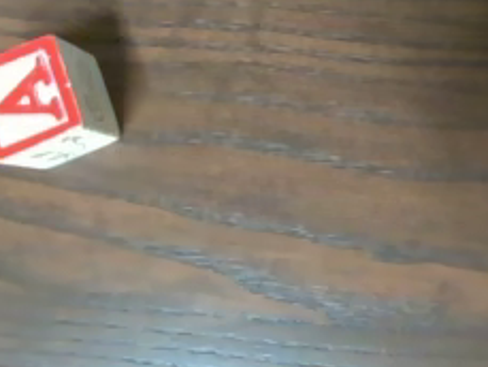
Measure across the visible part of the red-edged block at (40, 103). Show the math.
True size ≈ 3.7 cm
Endpoints: (21, 46), (60, 163)
Size in the image = √((60 − 21)² + (163 − 46)²) = 123 px
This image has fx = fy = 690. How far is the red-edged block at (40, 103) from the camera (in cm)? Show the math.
Distance from the camera = focal length × true size ÷ size in the image = 690 × 3.7 ÷ 123 = 20.8 cm
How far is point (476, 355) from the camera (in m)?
0.21
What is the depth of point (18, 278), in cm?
22.7
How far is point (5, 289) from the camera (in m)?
0.23
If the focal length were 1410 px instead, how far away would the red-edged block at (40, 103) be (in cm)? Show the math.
Distance from the camera = focal length × true size ÷ size in the image = 1410 × 3.7 ÷ 123 = 42.4 cm
